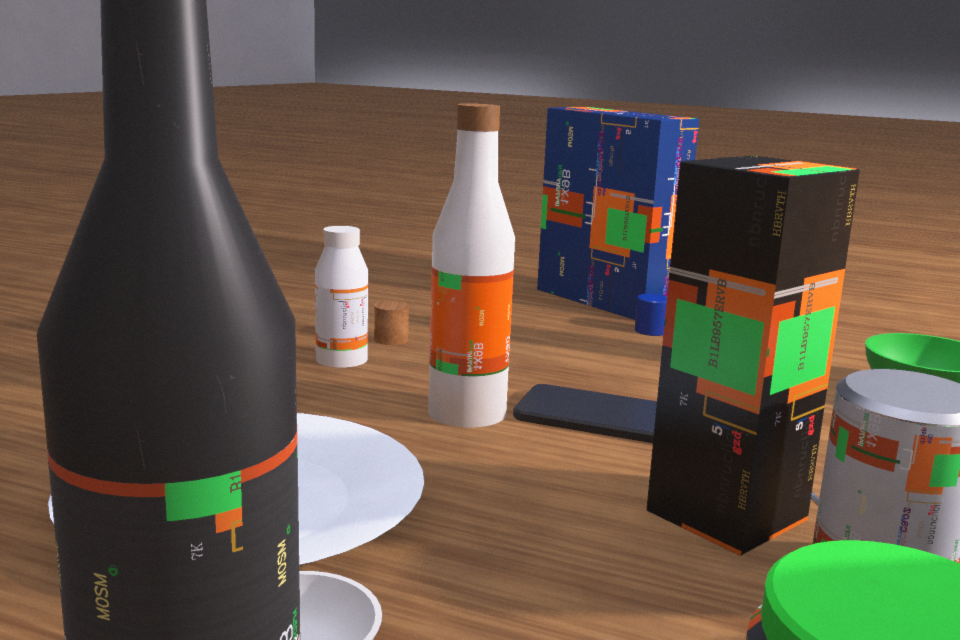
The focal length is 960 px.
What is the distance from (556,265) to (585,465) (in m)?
0.459

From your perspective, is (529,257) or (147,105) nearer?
(147,105)

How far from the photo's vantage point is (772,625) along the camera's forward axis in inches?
11.24

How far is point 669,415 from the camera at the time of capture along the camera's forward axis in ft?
1.855

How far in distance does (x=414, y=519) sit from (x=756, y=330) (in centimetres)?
22.5

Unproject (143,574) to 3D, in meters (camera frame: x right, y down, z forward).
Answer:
(-0.098, 0.074, 0.279)

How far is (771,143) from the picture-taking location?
3.049 meters

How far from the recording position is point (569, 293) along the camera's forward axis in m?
1.073

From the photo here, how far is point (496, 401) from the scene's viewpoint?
2.337 feet

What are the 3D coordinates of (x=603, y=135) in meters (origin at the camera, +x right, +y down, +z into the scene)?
(0.129, -0.192, 0.999)

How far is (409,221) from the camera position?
1498mm

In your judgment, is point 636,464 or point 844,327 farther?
point 844,327

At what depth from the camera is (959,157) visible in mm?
2850

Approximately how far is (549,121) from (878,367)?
1.466ft

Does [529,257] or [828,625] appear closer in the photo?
[828,625]

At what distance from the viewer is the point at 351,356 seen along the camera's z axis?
826 mm

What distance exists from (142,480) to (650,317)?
0.728 metres
